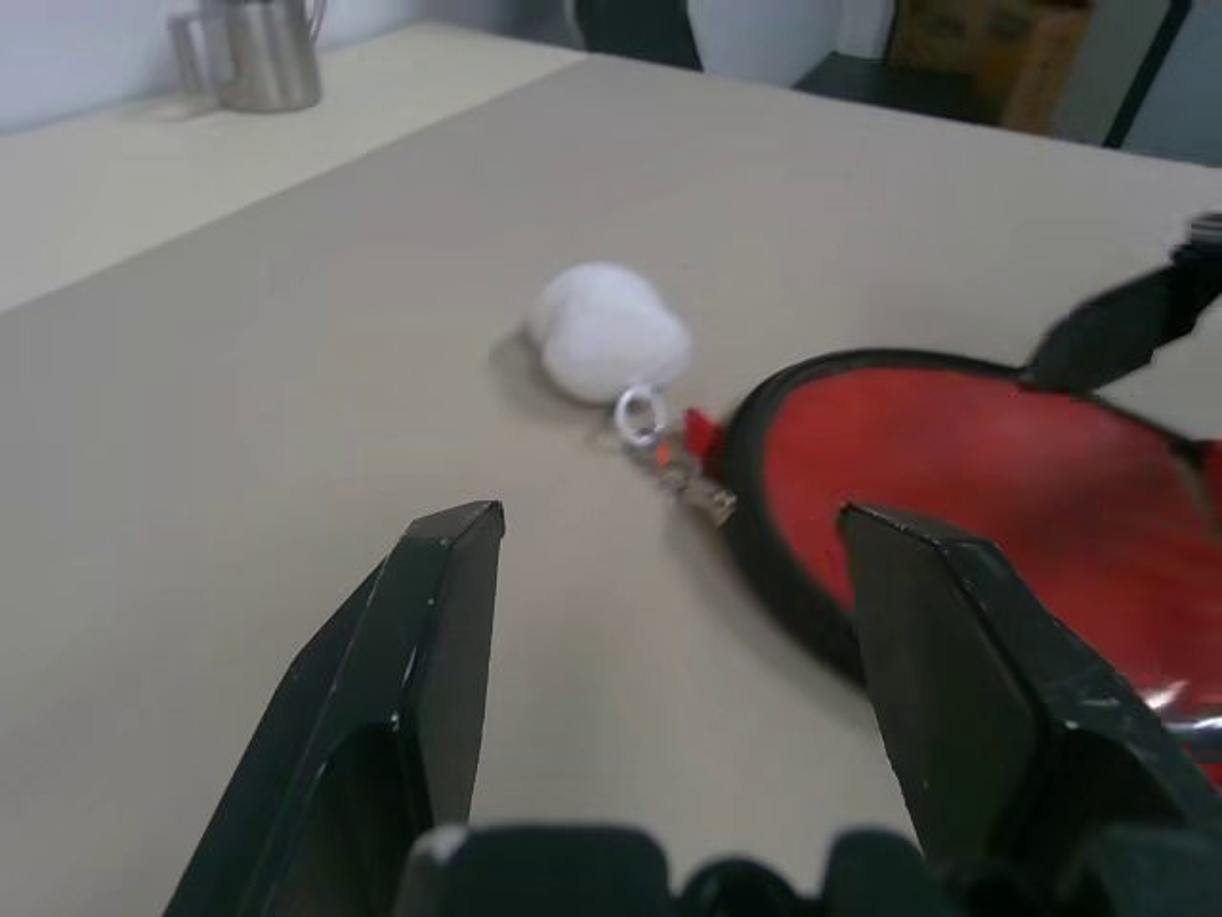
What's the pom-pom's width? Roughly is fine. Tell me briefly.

2 inches wide.

